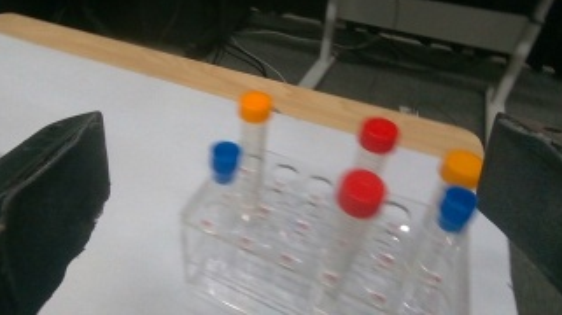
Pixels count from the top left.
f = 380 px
<question>What's the actual width across the blue cap @ (226, 151)? Answer in a sentence.</question>
<answer>Edge to edge, the blue cap @ (226, 151) spans 0.014 m.</answer>
<question>Estimate the actual length of the blue cap @ (226, 151). Answer in a sentence.</question>
<answer>The true length of the blue cap @ (226, 151), not its pixel size, is 0.022 m.</answer>
<question>Depth reading at the blue cap @ (226, 151)? Answer in a sentence.</question>
<answer>The blue cap @ (226, 151) has a depth from the camera of 0.198 m.</answer>
